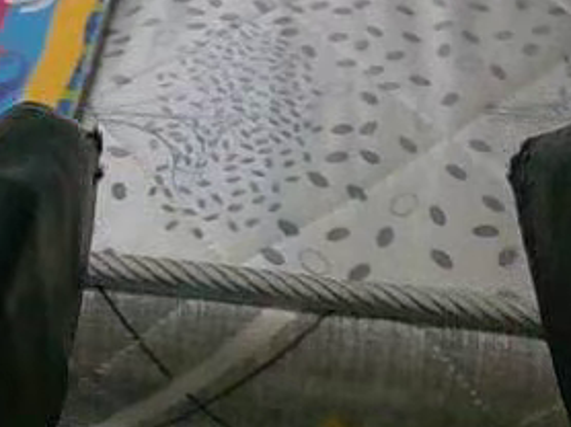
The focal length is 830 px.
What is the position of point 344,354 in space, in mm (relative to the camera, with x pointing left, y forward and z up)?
(-18, 267, -43)

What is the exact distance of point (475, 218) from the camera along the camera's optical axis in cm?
28.8

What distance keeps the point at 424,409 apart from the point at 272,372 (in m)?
0.048

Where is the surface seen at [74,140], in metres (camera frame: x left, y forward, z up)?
(0.023, 0.091, 0.008)

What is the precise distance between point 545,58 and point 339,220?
120 millimetres

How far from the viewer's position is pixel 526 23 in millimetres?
351

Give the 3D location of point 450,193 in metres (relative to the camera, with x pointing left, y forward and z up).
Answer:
(-0.056, 0.293, 0.007)

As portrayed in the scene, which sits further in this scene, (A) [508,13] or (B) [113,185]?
(A) [508,13]

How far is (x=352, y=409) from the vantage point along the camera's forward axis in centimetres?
27.4

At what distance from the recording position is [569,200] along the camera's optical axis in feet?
0.292

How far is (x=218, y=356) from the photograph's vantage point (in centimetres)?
27.0

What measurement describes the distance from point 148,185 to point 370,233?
77mm

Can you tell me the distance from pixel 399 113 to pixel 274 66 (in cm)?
5.2

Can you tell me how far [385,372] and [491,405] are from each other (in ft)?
0.112

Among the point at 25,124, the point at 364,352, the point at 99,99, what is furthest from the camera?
the point at 99,99

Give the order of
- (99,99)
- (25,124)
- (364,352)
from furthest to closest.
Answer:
(99,99) > (364,352) > (25,124)

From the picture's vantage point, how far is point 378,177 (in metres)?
0.296

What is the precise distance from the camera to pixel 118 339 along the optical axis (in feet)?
0.883

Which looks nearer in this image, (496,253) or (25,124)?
(25,124)

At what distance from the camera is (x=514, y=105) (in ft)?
1.053

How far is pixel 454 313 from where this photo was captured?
26.6 cm

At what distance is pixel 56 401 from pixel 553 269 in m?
0.055

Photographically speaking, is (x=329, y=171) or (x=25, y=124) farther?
(x=329, y=171)
